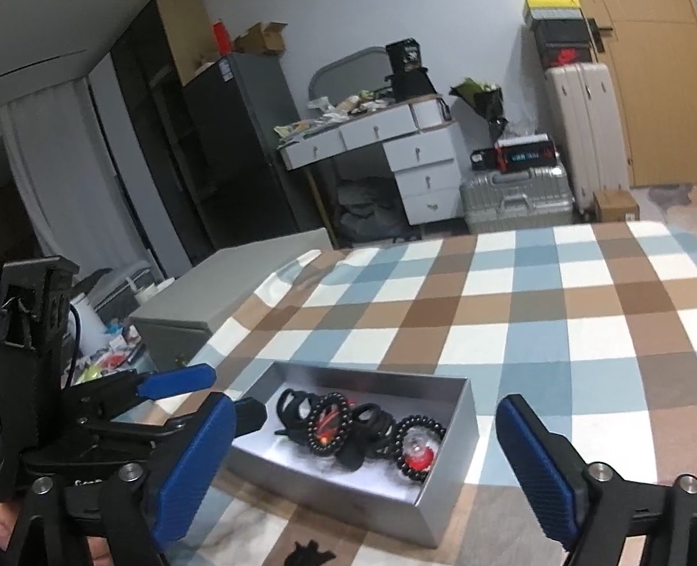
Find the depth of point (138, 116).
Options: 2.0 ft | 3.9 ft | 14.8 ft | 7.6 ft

7.6 ft

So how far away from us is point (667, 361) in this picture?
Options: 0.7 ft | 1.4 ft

0.7 ft

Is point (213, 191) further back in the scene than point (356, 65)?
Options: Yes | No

Yes

